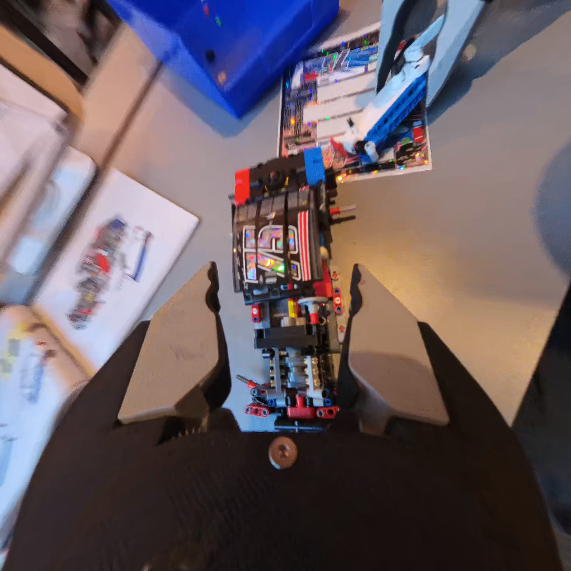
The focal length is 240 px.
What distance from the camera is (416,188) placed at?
0.757 feet

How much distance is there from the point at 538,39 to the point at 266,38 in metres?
0.266

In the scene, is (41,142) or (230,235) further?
(41,142)

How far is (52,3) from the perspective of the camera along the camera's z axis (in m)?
2.094

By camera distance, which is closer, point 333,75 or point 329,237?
point 329,237

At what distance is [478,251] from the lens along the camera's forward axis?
20.3 centimetres

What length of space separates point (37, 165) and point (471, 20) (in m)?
0.480

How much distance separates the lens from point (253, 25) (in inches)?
13.81

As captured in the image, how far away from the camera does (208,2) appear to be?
0.396 m

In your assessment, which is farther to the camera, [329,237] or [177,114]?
[177,114]

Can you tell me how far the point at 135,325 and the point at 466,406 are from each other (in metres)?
0.340

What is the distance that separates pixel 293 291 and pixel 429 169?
184 millimetres

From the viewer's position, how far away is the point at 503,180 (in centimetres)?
20.9

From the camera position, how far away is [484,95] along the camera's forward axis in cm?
23.0

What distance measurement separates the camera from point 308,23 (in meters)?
0.275

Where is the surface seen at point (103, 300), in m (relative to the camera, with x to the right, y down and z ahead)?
(-0.249, 0.020, 0.326)

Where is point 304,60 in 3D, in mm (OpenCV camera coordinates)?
(25, -290, 308)

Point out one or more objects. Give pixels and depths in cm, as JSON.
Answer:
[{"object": "sticker sheet", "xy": [324, 102], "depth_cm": 28.5}, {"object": "open instruction booklet", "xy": [117, 247], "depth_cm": 34.1}, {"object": "blue bin", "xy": [222, 40], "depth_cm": 36.5}, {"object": "black Lego car", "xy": [275, 247], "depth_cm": 18.6}, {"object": "assembly", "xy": [392, 105], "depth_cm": 23.0}]
